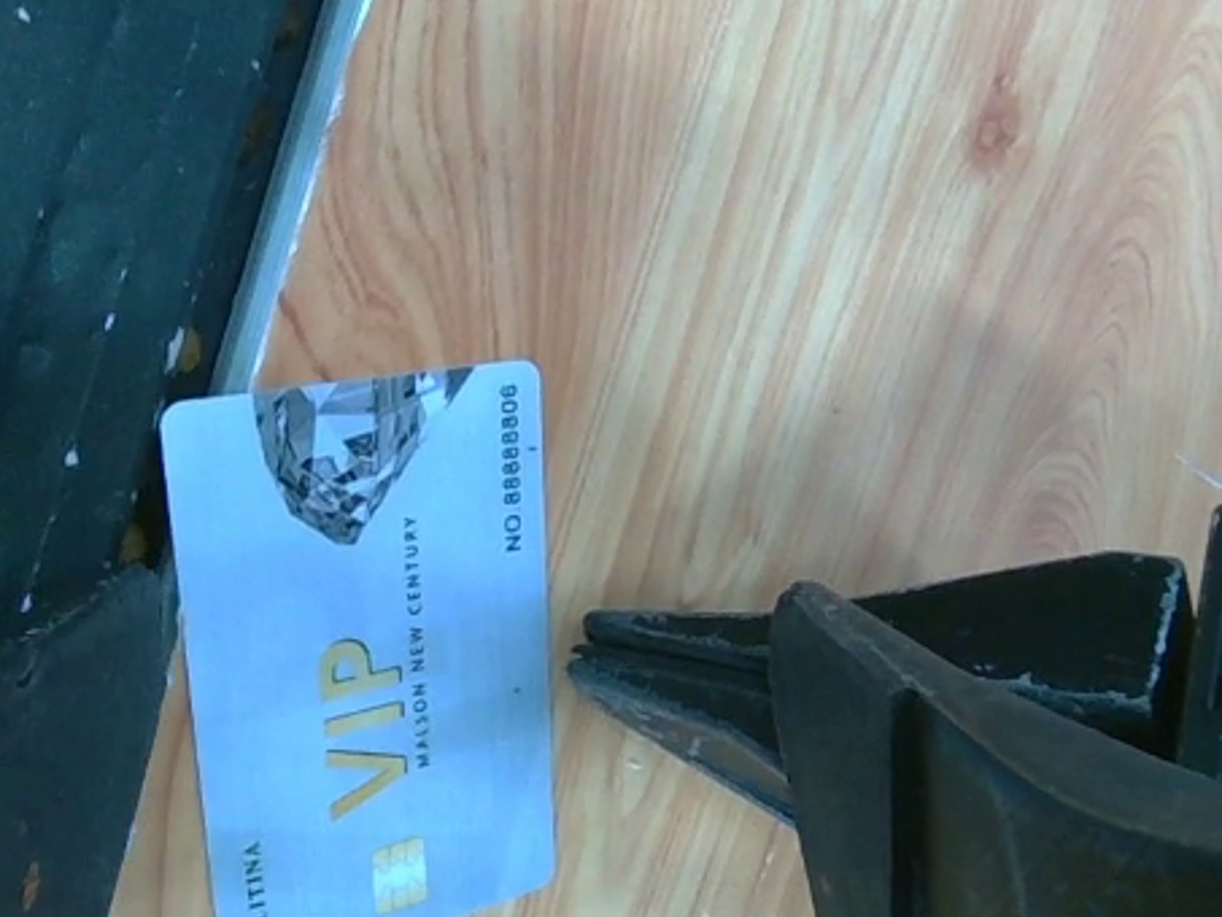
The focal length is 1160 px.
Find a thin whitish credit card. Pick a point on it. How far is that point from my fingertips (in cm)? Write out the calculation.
Where the fingertips would meet: at (462, 600), depth ≈ 14.9 cm
Thin whitish credit card: at (357, 486), depth ≈ 15.7 cm
Forward = object depth - fingertip depth = 15.7 - 14.9 = 0.8 cm
Right of the fingertips ≈ -1.5 cm
Down from the fingertips ≈ -1.4 cm
Distance = sqrt(forward^2 + right^2 + down^2) = sqrt(0.8^2 + (-1.5)^2 + (-1.4)^2) = 2.2 cm
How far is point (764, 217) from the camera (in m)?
0.182
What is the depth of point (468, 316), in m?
0.160
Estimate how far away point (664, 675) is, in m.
0.164
